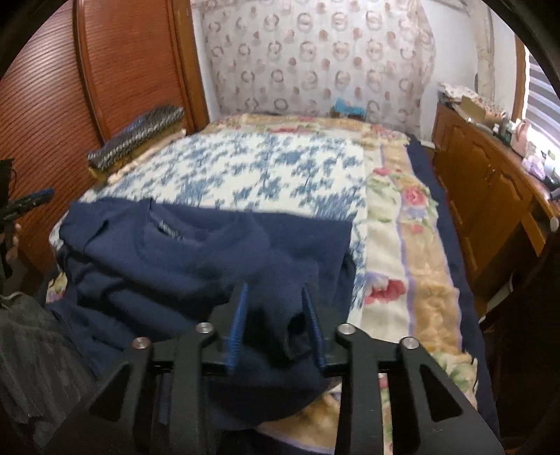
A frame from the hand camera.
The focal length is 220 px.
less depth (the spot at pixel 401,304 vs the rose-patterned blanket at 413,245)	The spot at pixel 401,304
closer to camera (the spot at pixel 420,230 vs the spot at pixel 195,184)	The spot at pixel 195,184
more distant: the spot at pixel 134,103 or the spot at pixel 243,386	The spot at pixel 134,103
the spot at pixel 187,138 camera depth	20.8 inches
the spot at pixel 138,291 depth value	7.2 inches
